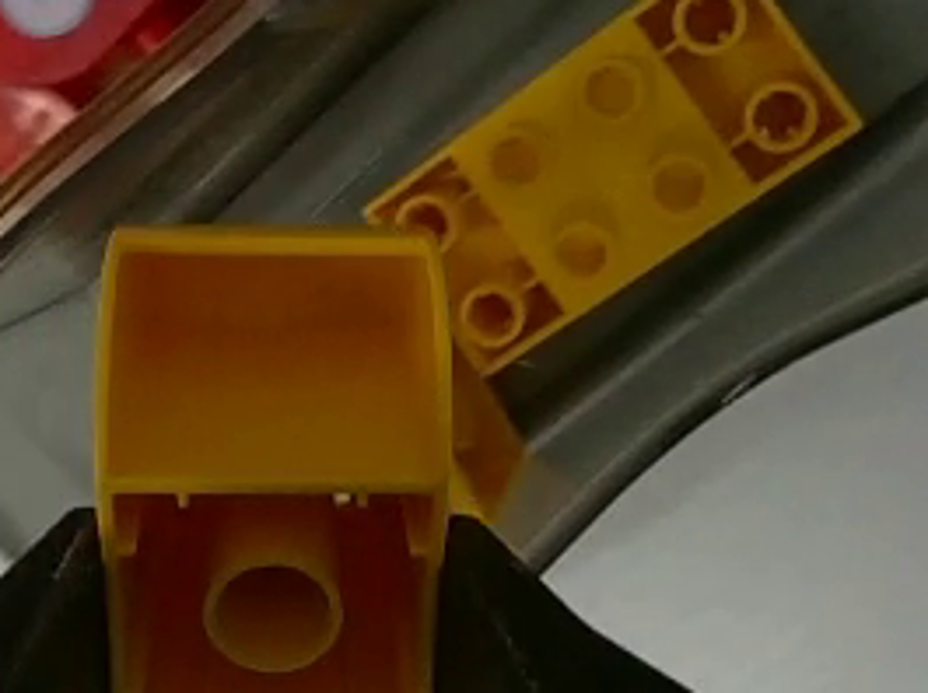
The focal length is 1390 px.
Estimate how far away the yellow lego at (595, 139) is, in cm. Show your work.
Actual size ≈ 3.1 cm
Opposite edges: (548, 70), (675, 254)
Apparent size = √((675 - 548)² + (254 - 70)²) = 224 px
Distance = focal length × actual size / apparent size = 1390 × 3.1 / 224 = 19.2 cm
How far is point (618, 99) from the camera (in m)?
0.19
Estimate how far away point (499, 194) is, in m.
0.20
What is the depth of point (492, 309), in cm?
20.2
